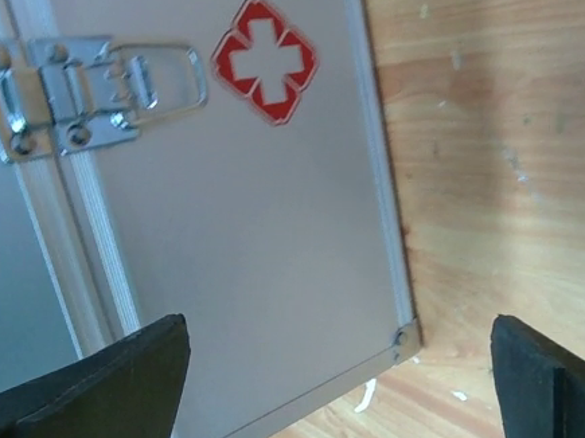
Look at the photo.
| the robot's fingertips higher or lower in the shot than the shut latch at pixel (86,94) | lower |
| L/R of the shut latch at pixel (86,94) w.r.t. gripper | left |
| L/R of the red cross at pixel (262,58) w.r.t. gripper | left |
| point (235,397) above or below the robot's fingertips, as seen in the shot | below |
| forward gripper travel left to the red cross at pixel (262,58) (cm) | 10 |
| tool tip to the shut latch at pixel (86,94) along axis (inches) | 2 |
